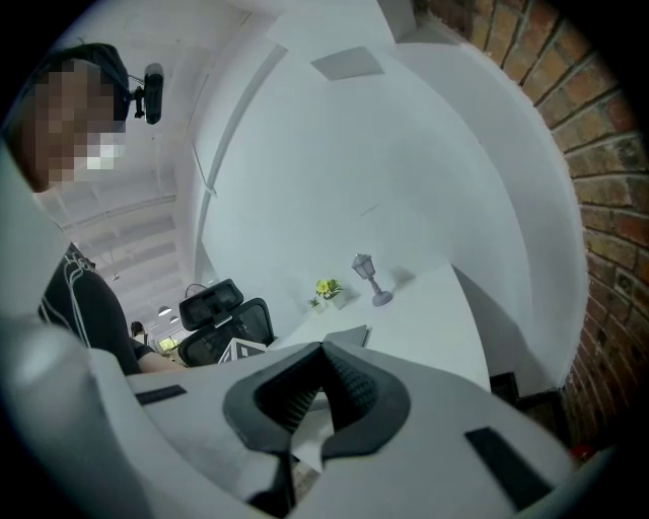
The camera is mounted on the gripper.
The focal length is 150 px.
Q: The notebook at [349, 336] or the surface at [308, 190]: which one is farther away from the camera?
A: Depth comparison of the notebook at [349, 336] and the surface at [308, 190]: the farther is the surface at [308, 190].
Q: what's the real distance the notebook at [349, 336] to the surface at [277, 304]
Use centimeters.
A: Measured point to point, the notebook at [349, 336] and the surface at [277, 304] are 85.9 cm apart.
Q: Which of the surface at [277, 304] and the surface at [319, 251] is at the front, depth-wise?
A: Between the surface at [277, 304] and the surface at [319, 251], the one that comes first in depth is the surface at [319, 251].
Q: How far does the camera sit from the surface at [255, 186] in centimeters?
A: The z-distance from the camera to the surface at [255, 186] is 84.6 cm.
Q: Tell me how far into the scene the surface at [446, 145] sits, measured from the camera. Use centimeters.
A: Relative to the camera, the surface at [446, 145] sits at a depth of 32.9 cm.
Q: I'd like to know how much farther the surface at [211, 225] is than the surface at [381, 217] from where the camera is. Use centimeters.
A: The offset in depth of the surface at [211, 225] relative to the surface at [381, 217] is 89.8 cm.
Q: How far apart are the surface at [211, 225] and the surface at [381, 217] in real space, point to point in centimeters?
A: The estimated distance from the surface at [381, 217] to the surface at [211, 225] is 172.3 cm.
